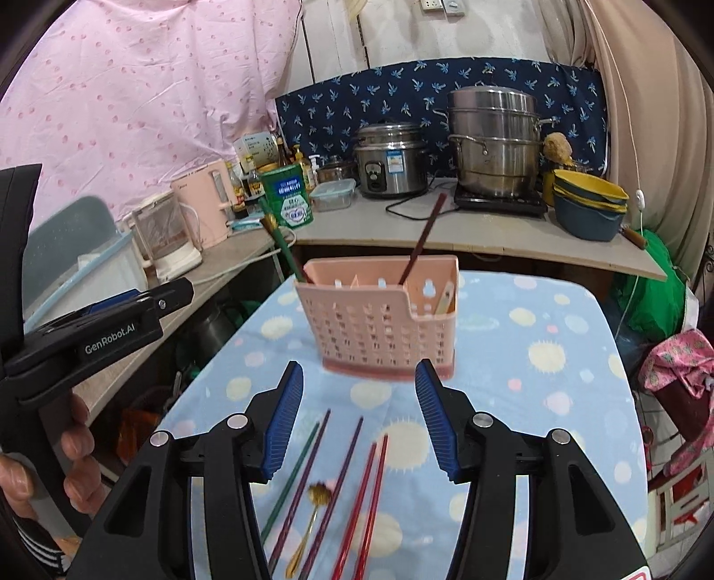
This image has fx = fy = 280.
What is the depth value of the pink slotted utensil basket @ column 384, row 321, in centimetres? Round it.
30

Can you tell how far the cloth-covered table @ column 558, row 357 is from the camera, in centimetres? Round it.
32

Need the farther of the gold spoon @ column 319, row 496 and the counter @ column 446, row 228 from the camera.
counter

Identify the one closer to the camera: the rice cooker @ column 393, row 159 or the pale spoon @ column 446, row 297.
pale spoon

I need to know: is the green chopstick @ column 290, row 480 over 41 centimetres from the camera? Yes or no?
No.

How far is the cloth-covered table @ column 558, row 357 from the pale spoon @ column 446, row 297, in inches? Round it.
8

